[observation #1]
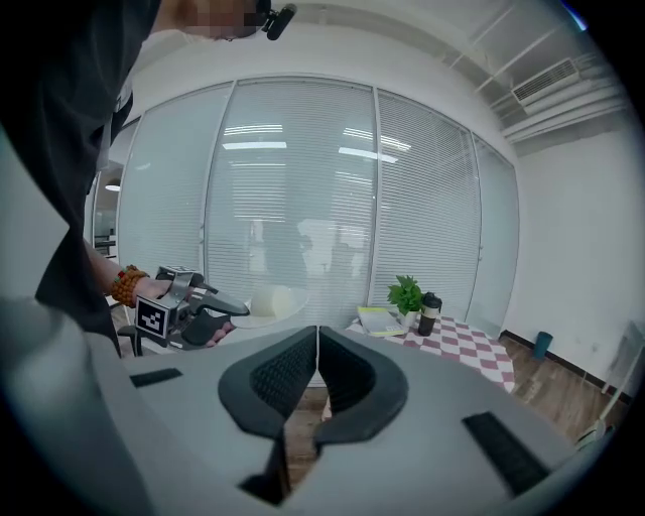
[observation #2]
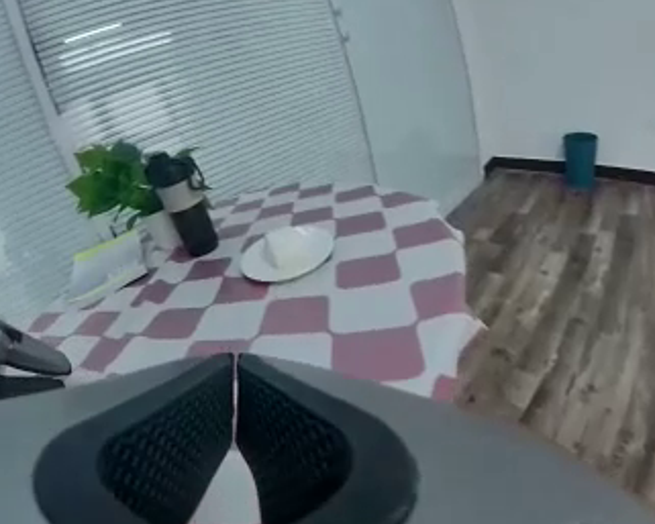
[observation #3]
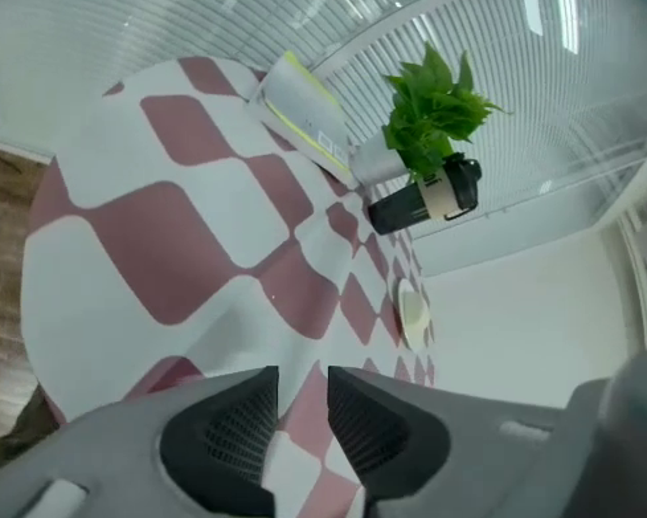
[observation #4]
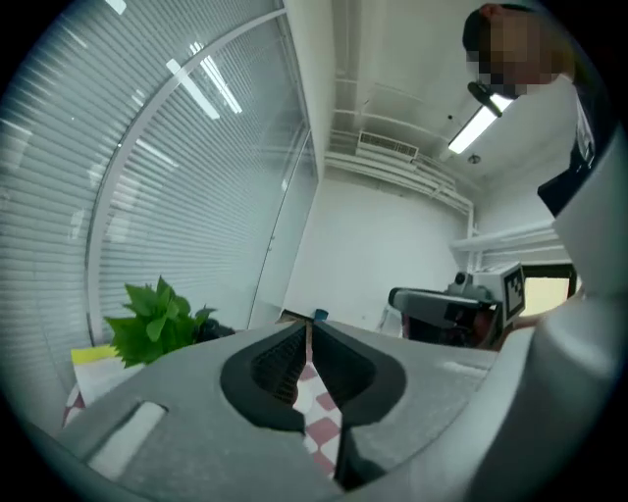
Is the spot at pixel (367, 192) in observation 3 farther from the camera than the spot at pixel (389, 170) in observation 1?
No
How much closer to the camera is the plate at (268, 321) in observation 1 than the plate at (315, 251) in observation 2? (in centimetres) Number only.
24.8
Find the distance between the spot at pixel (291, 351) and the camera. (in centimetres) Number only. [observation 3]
14.9
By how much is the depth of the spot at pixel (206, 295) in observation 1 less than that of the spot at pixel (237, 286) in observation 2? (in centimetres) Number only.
23.1
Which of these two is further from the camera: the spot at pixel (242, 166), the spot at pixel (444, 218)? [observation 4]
spot at pixel (444, 218)
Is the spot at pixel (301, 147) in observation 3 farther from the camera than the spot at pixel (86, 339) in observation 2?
No
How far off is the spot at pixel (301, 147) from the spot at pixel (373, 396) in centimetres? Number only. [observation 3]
28.8
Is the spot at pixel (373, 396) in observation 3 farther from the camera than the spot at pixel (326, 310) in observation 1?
No
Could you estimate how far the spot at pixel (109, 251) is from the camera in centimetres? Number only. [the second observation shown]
62.8
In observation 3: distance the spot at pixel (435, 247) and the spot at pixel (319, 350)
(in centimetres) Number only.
153.5
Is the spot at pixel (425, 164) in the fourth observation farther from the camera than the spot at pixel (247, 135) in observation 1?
Yes
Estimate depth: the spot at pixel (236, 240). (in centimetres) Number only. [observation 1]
88.2
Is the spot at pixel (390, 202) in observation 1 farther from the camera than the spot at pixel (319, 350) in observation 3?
Yes
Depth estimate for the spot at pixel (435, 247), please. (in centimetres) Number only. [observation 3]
142.9
